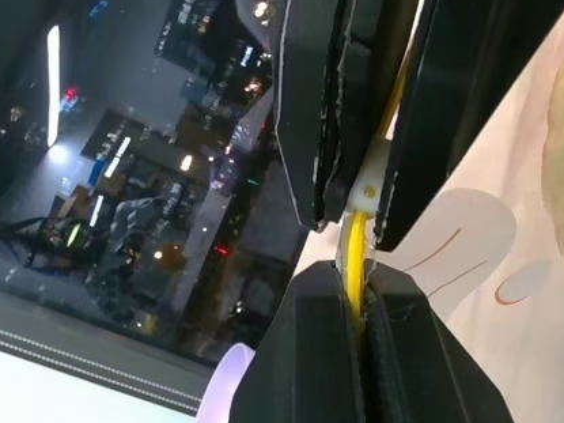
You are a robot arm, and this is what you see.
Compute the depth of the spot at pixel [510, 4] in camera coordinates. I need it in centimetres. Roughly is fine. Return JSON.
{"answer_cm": 6}

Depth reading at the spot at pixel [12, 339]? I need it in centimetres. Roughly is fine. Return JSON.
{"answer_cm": 90}

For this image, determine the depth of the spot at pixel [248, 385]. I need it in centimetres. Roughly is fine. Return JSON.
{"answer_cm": 7}

